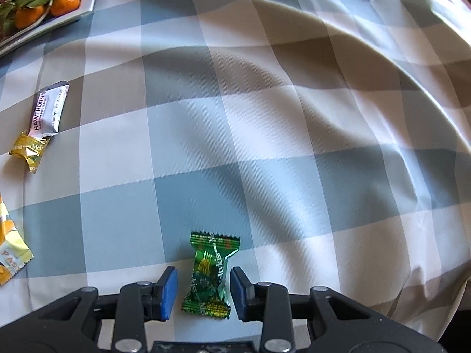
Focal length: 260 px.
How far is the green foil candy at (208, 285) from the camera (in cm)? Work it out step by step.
Actual span ≈ 5.7 cm
Opposite edges: (204, 316), (216, 233)
Span in pixels = √((216 - 204)² + (316 - 233)²) = 84 px
Distance = focal length × actual span / span in pixels = 260 × 5.7 / 84 = 17.6 cm
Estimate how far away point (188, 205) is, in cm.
18.3
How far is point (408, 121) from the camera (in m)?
0.185
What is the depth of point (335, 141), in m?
0.184
